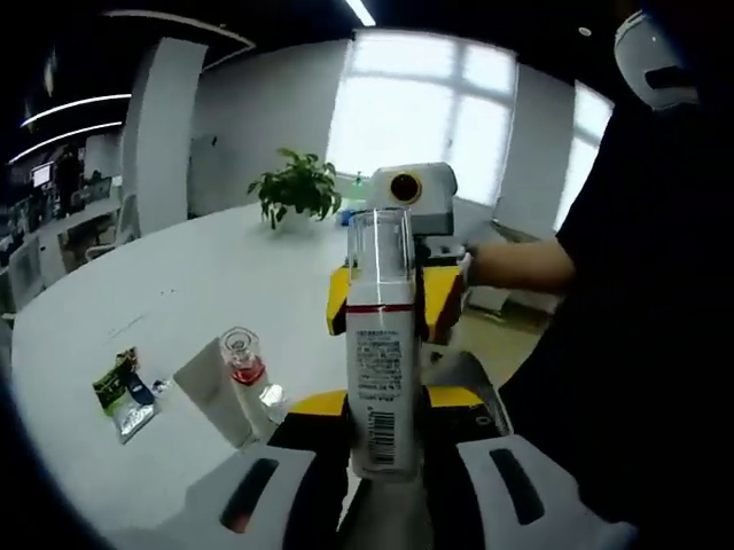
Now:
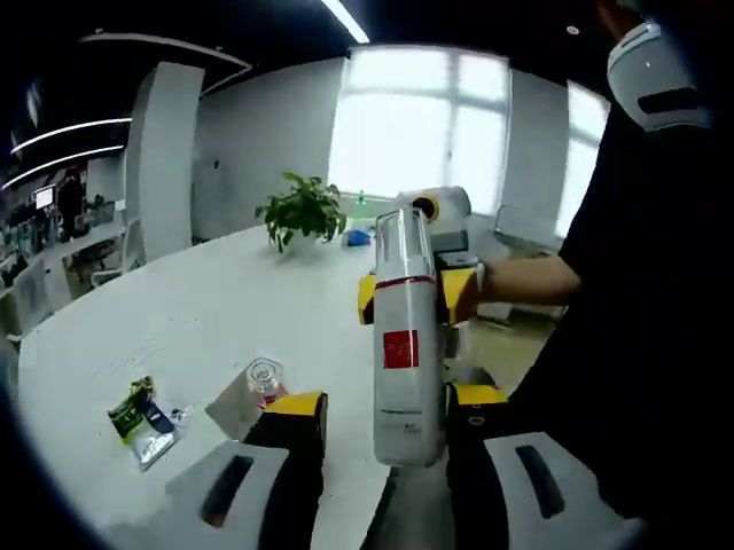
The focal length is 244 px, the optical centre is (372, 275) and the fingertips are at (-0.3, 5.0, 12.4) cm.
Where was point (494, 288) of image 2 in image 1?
[486, 270]
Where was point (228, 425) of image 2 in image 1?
[201, 397]
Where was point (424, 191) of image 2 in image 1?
[406, 168]
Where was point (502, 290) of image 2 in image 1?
[495, 272]
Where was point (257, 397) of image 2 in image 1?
[232, 368]
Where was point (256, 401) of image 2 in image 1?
[231, 373]
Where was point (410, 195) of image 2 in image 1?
[389, 171]
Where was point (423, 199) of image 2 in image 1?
[405, 177]
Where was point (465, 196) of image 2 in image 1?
[452, 174]
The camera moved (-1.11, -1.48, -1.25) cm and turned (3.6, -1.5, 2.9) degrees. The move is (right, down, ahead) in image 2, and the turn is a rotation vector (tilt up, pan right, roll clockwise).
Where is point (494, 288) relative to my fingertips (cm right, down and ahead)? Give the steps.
Same point in image 1: (486, 270)
Lens distortion: too large to triangulate
Depth: about 30.6 cm
Right of the camera: about 16.9 cm
Down from the camera: about 1.8 cm
From the fingertips = (right, down, depth) - fingertips = (16.9, 1.8, 30.6) - (-0.3, 5.0, 12.4) = (17.2, -3.2, 18.2) cm
Between the fingers? no
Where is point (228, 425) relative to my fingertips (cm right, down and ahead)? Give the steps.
Same point in image 1: (201, 397)
Lens distortion: too large to triangulate
Depth: about 16.1 cm
Right of the camera: about -13.1 cm
Down from the camera: about 13.7 cm
From the fingertips = (right, down, depth) - fingertips = (-13.1, 13.7, 16.1) - (-0.3, 5.0, 12.4) = (-12.8, 8.7, 3.7) cm
Between the fingers? no
